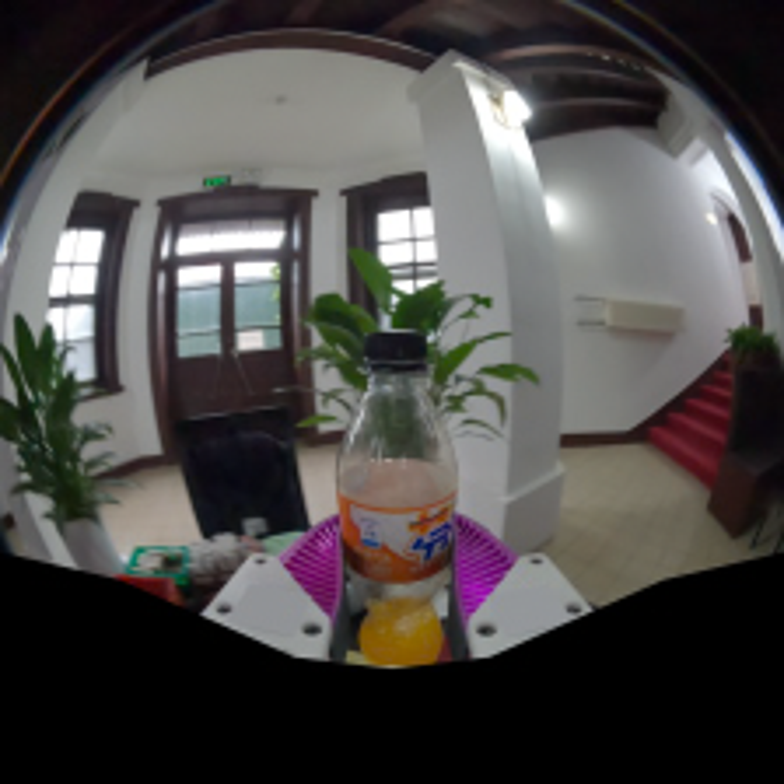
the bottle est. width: 0.044 m.
